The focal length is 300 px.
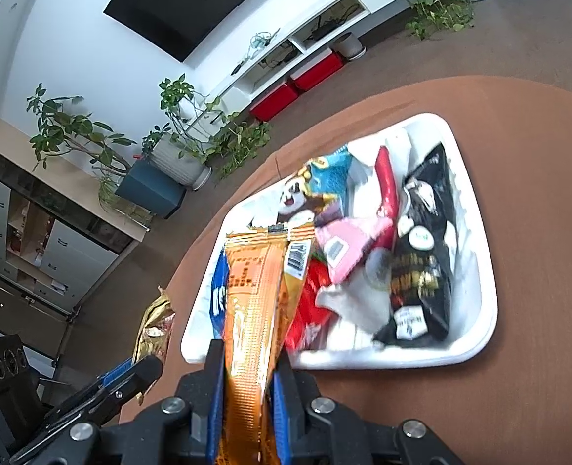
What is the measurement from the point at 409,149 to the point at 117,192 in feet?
8.466

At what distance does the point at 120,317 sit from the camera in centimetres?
222.0

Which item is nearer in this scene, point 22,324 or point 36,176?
point 36,176

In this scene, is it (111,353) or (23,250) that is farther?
(23,250)

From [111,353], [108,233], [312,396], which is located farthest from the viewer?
[108,233]

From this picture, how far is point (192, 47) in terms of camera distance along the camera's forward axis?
1.716m

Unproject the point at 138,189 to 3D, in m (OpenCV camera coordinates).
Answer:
(-1.181, -0.382, 2.254)

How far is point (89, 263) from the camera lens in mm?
3180

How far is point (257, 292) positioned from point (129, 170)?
95.54 inches

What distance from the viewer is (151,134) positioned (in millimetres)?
2036

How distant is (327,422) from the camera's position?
0.219ft

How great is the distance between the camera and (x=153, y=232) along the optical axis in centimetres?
258.0

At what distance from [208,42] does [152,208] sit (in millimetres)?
1449

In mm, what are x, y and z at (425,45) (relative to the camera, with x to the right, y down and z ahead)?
(705, -926, 1165)

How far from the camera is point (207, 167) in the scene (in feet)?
7.426

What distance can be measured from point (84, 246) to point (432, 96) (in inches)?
143.94

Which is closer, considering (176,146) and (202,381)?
(202,381)

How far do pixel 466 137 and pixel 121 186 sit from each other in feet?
8.299

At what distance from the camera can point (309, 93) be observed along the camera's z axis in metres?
1.738

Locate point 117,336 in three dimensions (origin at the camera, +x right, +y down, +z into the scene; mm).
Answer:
(-1353, 825, 2082)

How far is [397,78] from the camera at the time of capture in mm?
1208

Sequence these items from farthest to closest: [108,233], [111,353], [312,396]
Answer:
[108,233]
[111,353]
[312,396]

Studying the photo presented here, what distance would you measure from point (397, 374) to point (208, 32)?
2125 millimetres
